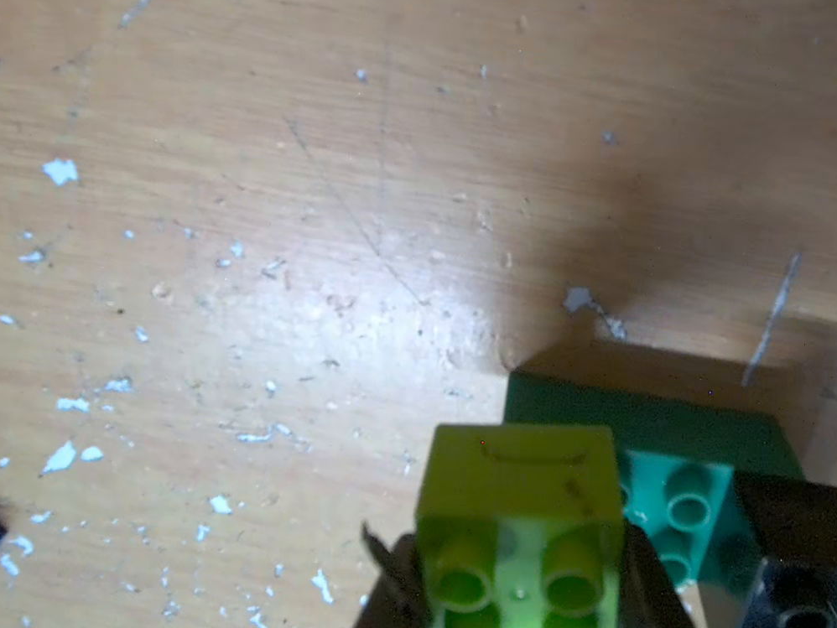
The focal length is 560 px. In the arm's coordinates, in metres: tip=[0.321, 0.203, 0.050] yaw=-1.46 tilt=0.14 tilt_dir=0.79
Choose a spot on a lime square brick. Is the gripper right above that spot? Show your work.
Lime square brick: at (518, 512)
Where the gripper would land: (506, 562)
Gap right in the image ≈ 0.002 m
Gap up in the image ≈ 0.019 m
Image right, in the arm's axes = (cos(yaw), sin(yaw)) = (cos(-1.46), sin(-1.46)) = (0.111, -0.994)
Image up, in the arm's axes = (-sin(yaw), cos(yaw)) = (0.994, 0.111)
Move = gap right × image right + gap up × image up = 0.002 × (0.111, -0.994) + 0.019 × (0.994, 0.111) = (0.019, 0.000) m
Goal = tip + move = (0.321, 0.203) + (0.019, 0.000) = (0.340, 0.203) m
Length of the move = √(0.019² + 0.000²) = 0.019 m
Lined up (within 0.02 m)? 0.019 < 0.02, so yes
